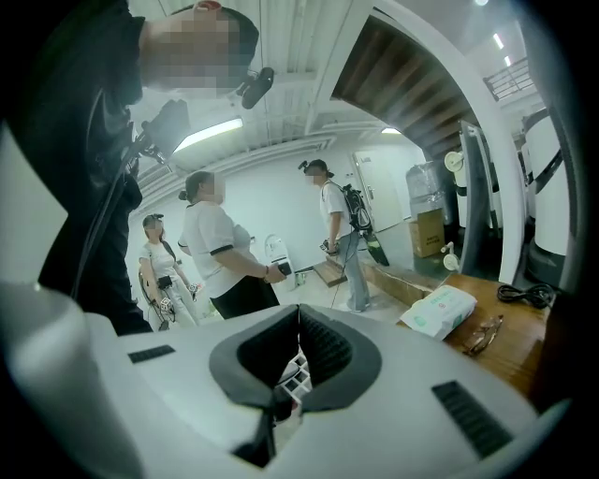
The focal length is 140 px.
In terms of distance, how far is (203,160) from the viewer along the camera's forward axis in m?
2.35

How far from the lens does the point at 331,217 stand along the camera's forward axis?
115.8cm

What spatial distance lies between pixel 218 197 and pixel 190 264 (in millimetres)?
2787

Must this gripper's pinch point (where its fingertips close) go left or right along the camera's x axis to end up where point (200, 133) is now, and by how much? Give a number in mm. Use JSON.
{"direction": "left", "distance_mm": 1246}

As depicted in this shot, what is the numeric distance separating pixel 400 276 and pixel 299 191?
233.4 cm

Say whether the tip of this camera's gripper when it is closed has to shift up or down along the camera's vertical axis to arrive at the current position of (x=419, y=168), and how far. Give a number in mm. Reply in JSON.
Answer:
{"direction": "up", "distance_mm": 978}

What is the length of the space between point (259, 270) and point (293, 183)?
2.50 meters

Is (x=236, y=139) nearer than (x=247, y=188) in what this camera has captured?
Yes

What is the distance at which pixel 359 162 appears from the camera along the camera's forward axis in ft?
9.68

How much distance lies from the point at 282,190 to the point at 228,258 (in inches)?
95.48

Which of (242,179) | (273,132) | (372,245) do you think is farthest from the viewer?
(242,179)

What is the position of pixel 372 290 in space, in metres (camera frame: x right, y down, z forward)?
(0.909, 0.638, 1.597)

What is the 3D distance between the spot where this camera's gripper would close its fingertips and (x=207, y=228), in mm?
669

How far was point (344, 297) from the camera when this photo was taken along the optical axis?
1.64m

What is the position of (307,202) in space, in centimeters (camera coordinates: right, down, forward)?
(17.7, -75.4, 286.2)

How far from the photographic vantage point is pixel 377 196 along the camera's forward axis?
3044 mm

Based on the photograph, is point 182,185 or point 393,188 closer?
point 182,185

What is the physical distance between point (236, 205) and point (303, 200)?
137.8 cm

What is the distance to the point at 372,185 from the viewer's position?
3.02 meters

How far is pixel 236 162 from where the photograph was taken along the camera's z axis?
2391 millimetres

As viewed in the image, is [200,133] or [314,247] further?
[314,247]

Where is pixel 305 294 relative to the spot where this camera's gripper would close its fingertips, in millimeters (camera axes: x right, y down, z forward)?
(109, 785, 1973)

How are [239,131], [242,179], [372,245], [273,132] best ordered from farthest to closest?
[242,179] > [273,132] > [239,131] > [372,245]

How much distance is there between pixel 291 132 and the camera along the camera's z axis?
244.7 cm

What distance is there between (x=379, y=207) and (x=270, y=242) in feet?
8.60

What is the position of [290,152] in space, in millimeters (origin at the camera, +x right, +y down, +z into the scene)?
(-170, -1806, 2670)

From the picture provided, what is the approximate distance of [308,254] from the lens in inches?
115.46
